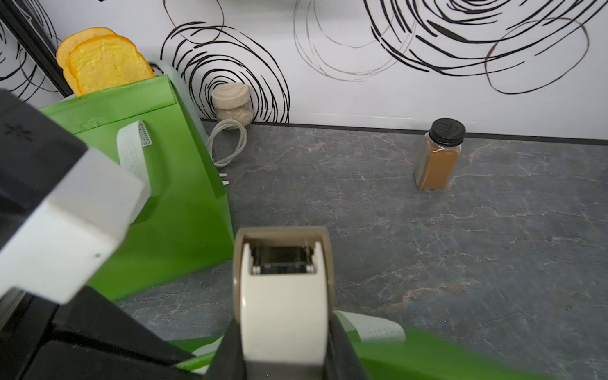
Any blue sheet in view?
Nope
At which pixel can you see the brown spice jar, and how far away, in inches?
(440, 153), 16 in
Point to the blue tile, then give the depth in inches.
I don't see a blue tile.
